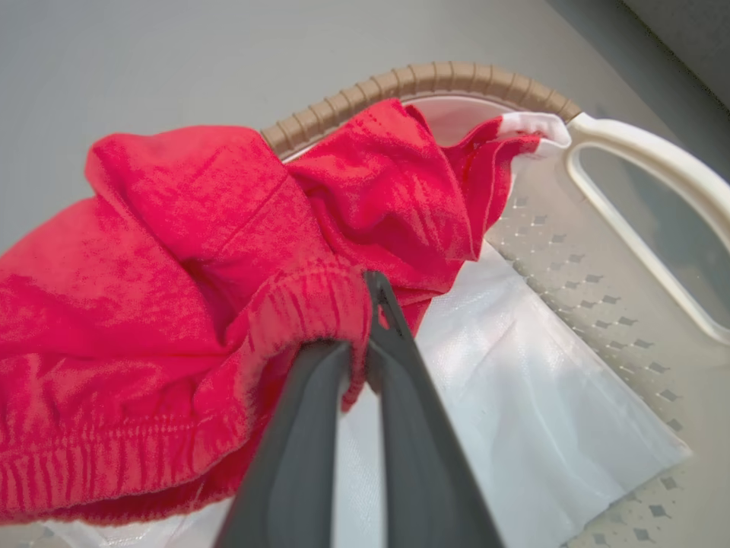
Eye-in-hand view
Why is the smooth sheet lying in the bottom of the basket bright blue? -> The sheet isn't blue; it is white and slightly shiny.
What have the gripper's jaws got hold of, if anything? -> The jaws are pinching the gathered edge of a red piece of clothing.
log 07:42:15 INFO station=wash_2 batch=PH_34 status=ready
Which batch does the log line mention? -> PH_34
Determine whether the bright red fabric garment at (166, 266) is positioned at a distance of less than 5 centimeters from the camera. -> Nope
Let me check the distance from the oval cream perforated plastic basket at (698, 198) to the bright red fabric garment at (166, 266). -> ~17.6 centimeters
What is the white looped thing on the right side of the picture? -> It is a white plastic handle on the basket.
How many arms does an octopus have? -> An octopus has eight arms.
